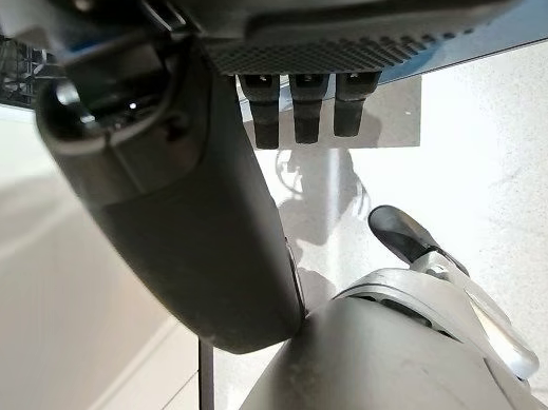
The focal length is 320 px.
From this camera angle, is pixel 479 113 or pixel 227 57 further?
pixel 479 113

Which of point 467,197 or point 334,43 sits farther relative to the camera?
point 467,197

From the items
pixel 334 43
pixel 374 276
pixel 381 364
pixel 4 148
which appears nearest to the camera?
pixel 334 43

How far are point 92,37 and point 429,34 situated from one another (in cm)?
5.9

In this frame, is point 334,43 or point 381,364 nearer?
point 334,43

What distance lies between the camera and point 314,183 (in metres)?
0.669

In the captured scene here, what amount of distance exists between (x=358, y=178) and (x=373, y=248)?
14.7cm

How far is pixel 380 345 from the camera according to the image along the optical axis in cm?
9.5

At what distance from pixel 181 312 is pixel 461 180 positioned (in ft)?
2.120

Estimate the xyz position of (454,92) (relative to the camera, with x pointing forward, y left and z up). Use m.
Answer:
(0.581, -0.336, 0.210)

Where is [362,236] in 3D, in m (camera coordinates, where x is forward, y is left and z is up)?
(0.653, -0.184, -0.066)

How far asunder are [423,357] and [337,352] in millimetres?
31

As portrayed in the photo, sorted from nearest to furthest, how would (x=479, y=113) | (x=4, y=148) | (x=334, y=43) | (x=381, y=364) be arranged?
1. (x=334, y=43)
2. (x=381, y=364)
3. (x=4, y=148)
4. (x=479, y=113)

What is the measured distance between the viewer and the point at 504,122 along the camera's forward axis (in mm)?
566

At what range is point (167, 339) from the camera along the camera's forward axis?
0.555 metres

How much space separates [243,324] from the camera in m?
0.079

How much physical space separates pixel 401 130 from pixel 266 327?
2.011ft

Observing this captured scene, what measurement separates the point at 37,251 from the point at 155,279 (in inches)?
14.19

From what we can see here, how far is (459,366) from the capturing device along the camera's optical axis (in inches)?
4.02

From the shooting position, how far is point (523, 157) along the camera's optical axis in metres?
0.564

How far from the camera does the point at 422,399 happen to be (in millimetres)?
79

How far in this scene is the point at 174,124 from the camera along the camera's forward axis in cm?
5.1

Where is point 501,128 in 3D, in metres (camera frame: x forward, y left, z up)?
(0.568, -0.415, 0.141)
